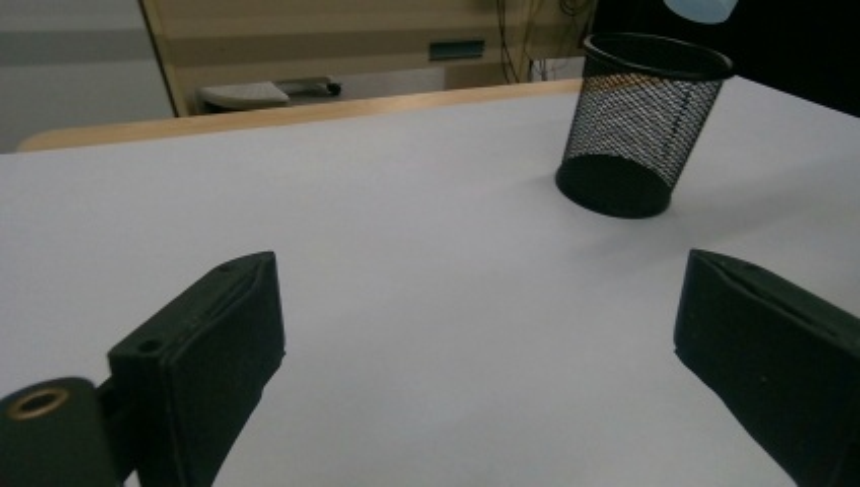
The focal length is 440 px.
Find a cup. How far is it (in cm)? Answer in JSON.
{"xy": [652, 76], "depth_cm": 24.3}
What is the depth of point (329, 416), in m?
0.17
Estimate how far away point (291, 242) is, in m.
0.26
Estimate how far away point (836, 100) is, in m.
0.76
